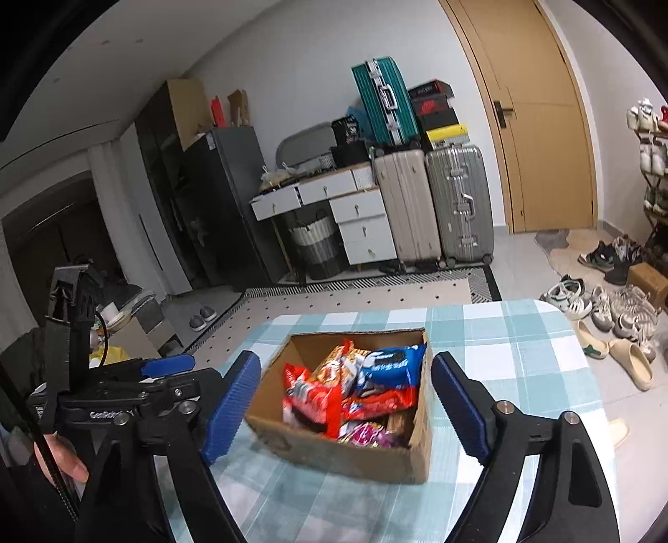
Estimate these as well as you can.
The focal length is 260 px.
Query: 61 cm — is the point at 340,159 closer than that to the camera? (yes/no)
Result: No
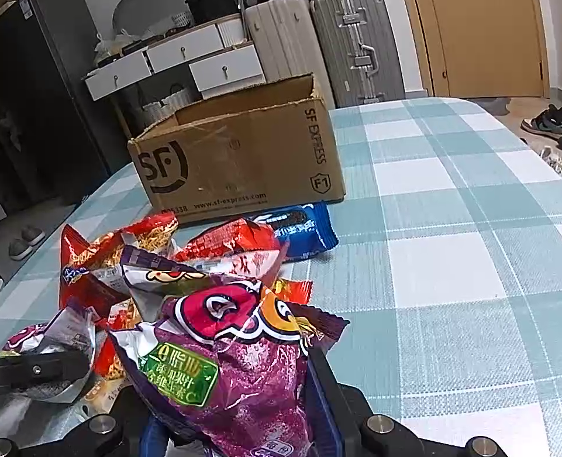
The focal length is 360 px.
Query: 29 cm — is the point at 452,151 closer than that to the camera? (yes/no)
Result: No
